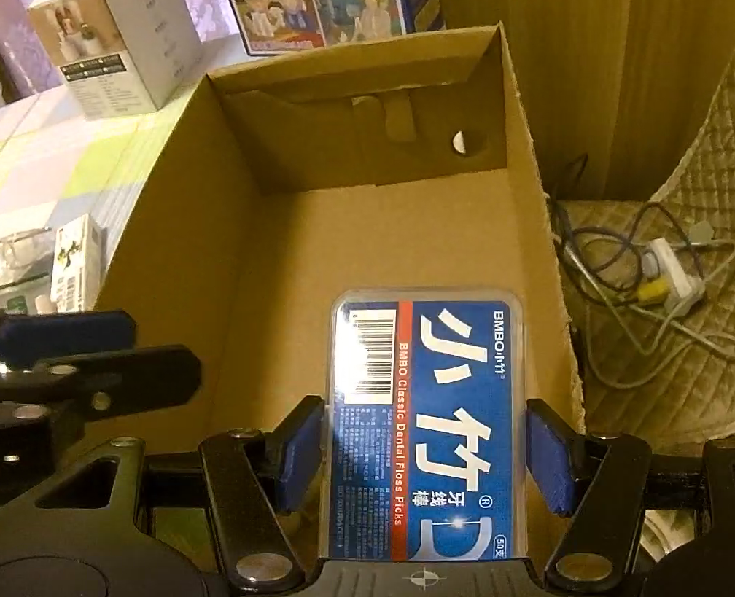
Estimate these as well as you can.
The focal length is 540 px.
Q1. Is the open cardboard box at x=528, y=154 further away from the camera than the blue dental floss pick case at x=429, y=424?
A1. yes

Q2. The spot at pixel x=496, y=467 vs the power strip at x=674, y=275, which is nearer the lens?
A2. the spot at pixel x=496, y=467

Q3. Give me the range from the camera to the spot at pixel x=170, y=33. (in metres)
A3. 0.583 metres

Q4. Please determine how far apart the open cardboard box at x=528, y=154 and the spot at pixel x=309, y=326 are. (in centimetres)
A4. 19.1 centimetres

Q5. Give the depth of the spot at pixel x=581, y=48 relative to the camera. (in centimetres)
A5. 67.4 centimetres

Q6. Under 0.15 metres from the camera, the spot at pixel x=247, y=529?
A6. yes

